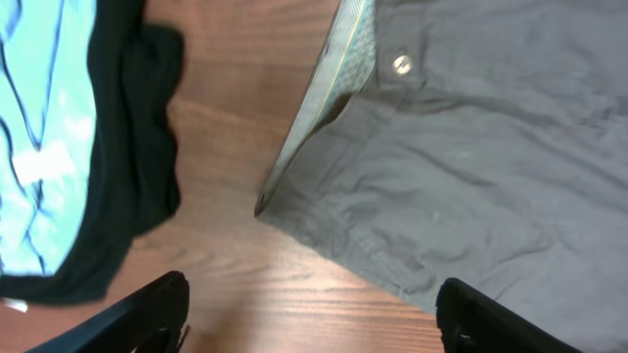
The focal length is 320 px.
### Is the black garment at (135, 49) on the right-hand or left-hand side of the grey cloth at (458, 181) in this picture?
left

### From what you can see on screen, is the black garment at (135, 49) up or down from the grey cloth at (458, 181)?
up

